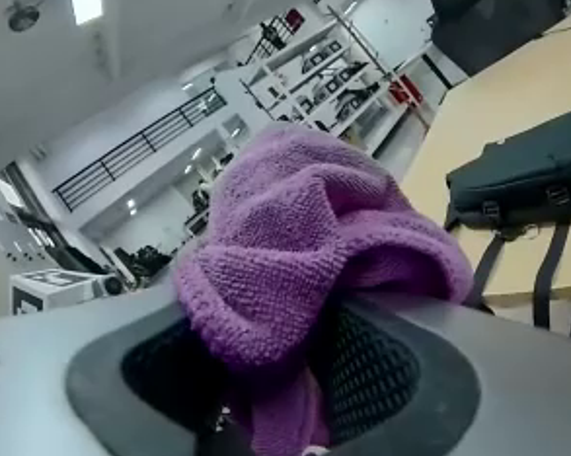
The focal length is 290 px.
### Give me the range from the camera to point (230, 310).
Roughly 0.085 m.

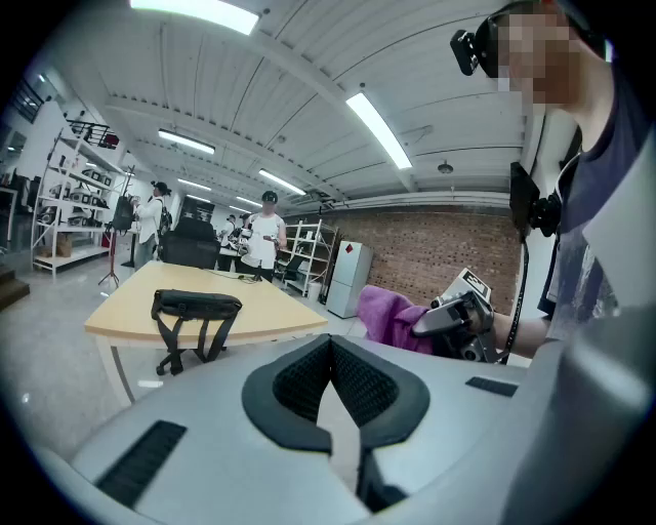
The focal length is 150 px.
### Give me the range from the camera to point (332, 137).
Roughly 2.042 m.

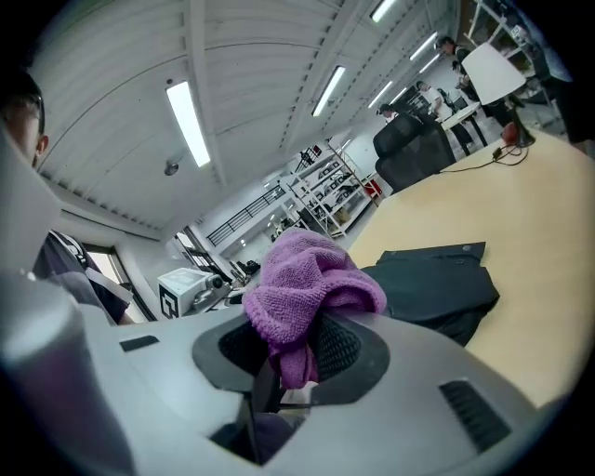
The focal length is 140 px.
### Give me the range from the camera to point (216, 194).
Roughly 3.038 m.

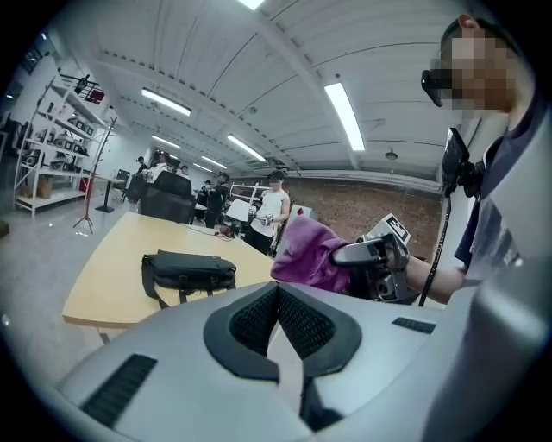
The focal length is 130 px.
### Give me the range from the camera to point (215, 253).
Roughly 0.722 m.

